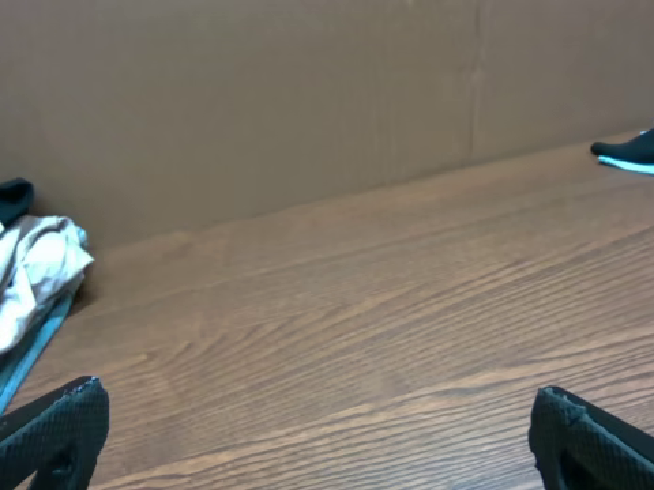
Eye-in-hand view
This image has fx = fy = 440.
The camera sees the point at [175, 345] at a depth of 39.7 cm.
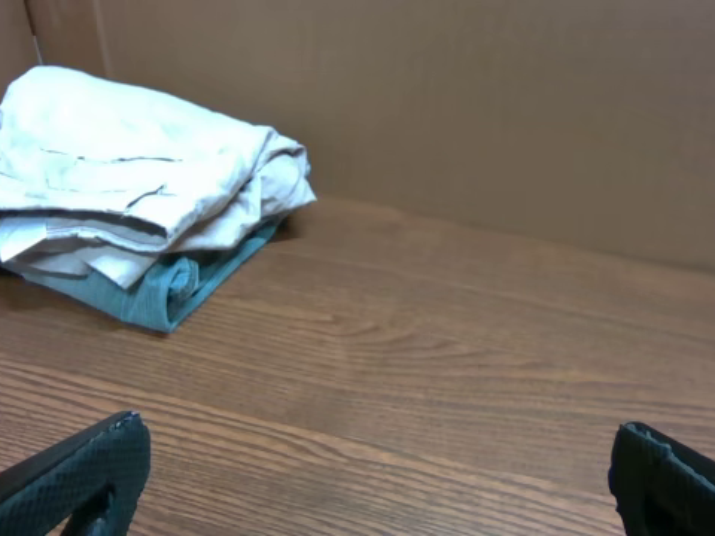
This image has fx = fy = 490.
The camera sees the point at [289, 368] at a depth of 34.8 cm.
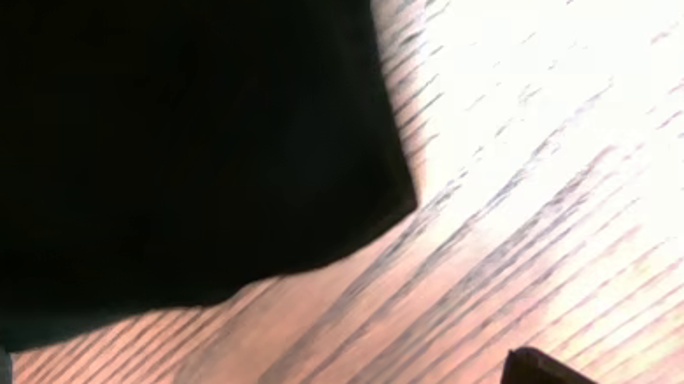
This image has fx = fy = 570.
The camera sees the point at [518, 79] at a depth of 10.2 cm.
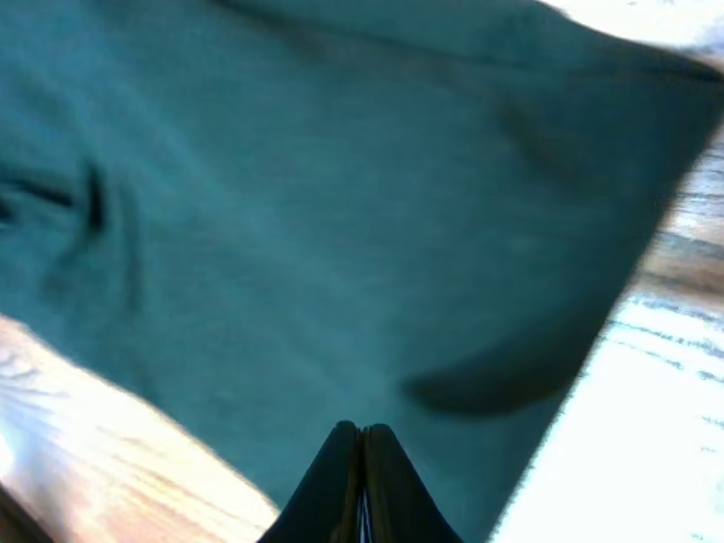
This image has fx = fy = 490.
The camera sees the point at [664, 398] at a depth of 10.8 cm.
